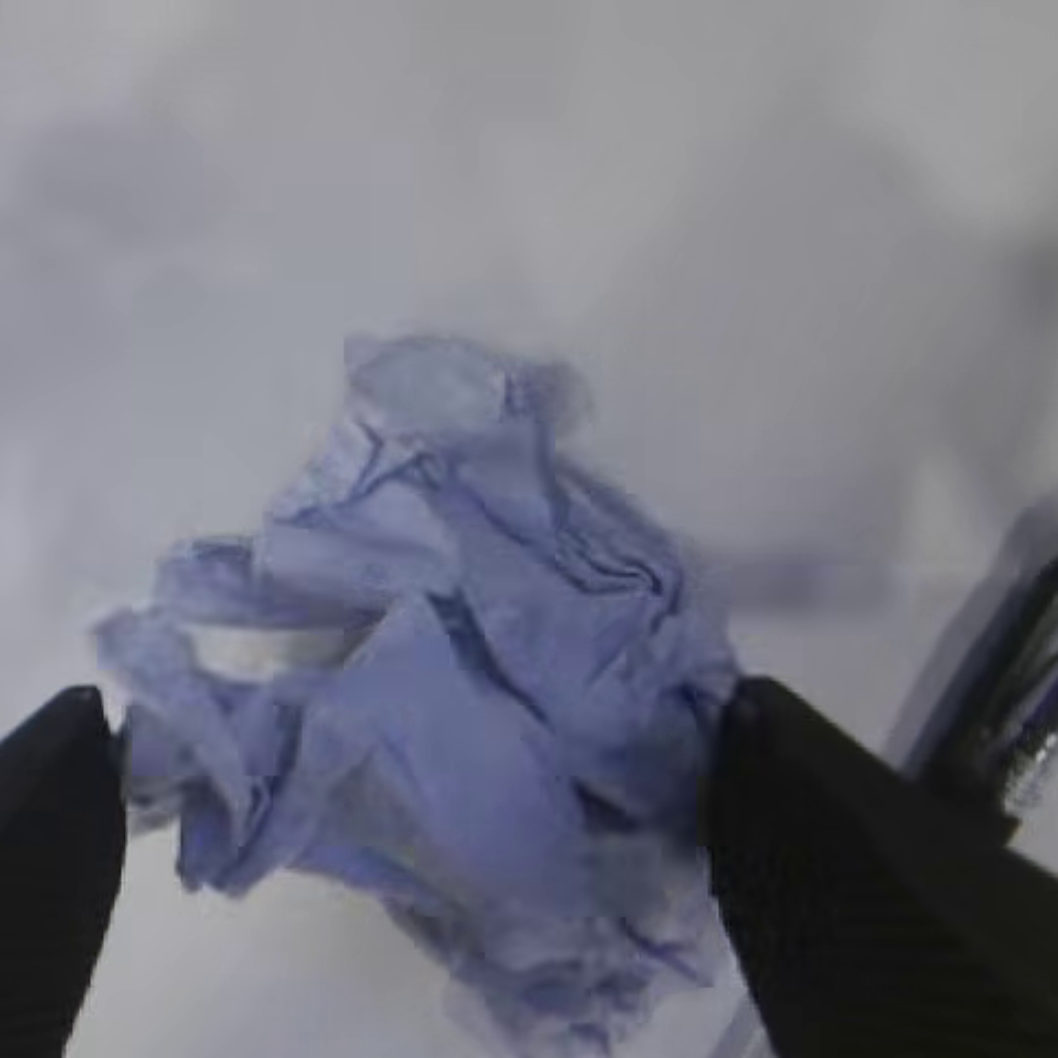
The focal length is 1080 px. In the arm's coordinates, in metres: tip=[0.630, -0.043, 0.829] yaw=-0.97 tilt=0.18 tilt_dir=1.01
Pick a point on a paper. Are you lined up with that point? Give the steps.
Paper: pixel (459, 664)
Spot straight below the gripper: (407, 714)
Offset right in the image: about 0.006 m
Offset up in the image: about 0.009 m
Image right, in the arm's axes = (cos(yaw), sin(yaw)) = (cos(-0.97), sin(-0.97)) = (0.565, -0.825)
Image up, in the arm's axes = (-sin(yaw), cos(yaw)) = (0.825, 0.565)
Move = offset right * image right + offset up * image up = 0.006 * (0.565, -0.825) + 0.009 * (0.825, 0.565) = (0.011, 0.000) m
Goal = tip + move = (0.630, -0.043) + (0.011, 0.000) = (0.641, -0.043) m
Length of the move = sqrt(0.011^2 + 0.000^2) = 0.011 m
Lined up (within 0.02 m)? 0.011 < 0.02, so yes
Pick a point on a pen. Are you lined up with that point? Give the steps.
Pen: pixel (1032, 686)
Spot straight below the gripper: (407, 714)
Offset right in the image: about 0.080 m
Offset up in the image: about -0.005 m (measured parallel to the ground, though from here the point appears above the landing spot)
Image right, in the arm's axes = (cos(yaw), sin(yaw)) = (cos(-0.97), sin(-0.97)) = (0.565, -0.825)
Image up, in the arm's axes = (-sin(yaw), cos(yaw)) = (0.825, 0.565)
Move = offset right * image right + offset up * image up = 0.080 * (0.565, -0.825) + (-0.005) * (0.825, 0.565) = (0.041, -0.069) m
Goal = tip + move = (0.630, -0.043) + (0.041, -0.069) = (0.671, -0.112) m
Length of the move = sqrt(0.041^2 + (-0.069)^2) = 0.080 m
Lined up (within 0.02 m)? 0.080 >= 0.02, so no
